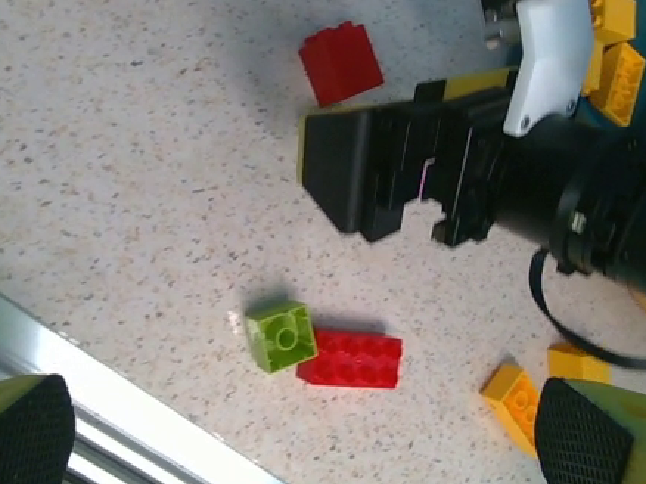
Does the green square brick at column 280, row 335 lie more than 40 cm away from the gripper's fingertips in a direct line? Format: JSON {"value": false}
Does a forward translation of 12 cm carry the gripper's fingertips past the point level with the red oblong brick at column 350, row 357? Format: JSON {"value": false}
Determine whether the red oblong brick at column 350, row 357 must be displaced right or left in the image frame to align with the gripper. Format: JSON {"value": "left"}
